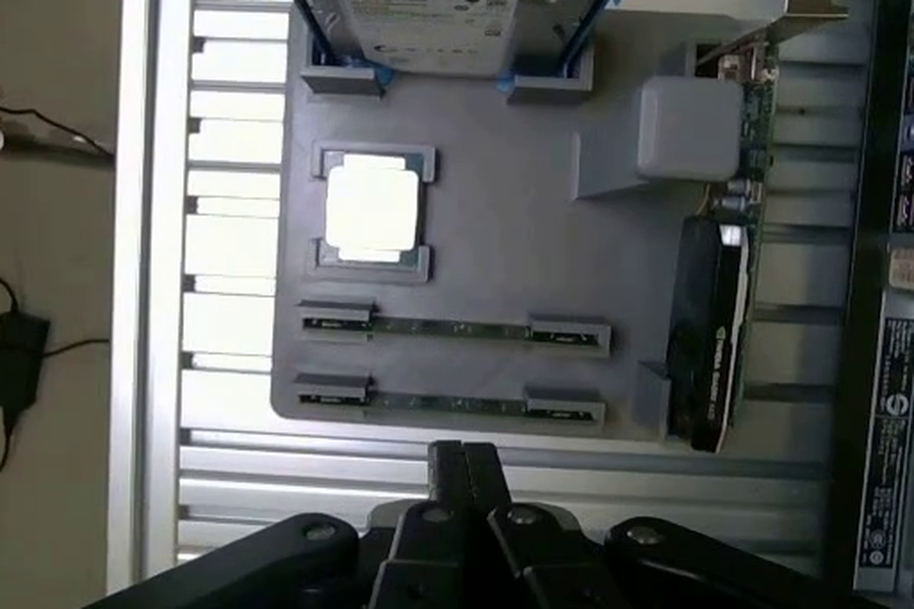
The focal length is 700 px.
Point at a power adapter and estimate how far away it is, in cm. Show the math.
Position in the image: (16, 357)
Edge pixels: (4, 412), (27, 313)
Size in the image = sqrt((27 - 4)**2 + (412 - 313)**2) = 102 px
Physical size ~ 18.6 cm
Distance = focal length * physical size / size in the image = 700 * 18.6 / 102 = 127.6 cm
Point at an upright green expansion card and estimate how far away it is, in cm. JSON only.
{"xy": [726, 326], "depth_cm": 26.3}
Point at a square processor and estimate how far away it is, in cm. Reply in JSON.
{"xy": [373, 209], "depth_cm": 32.7}
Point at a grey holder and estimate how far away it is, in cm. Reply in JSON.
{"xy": [471, 175], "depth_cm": 33.8}
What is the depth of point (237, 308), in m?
0.35
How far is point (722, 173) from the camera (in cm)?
19.9
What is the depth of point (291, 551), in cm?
9.7
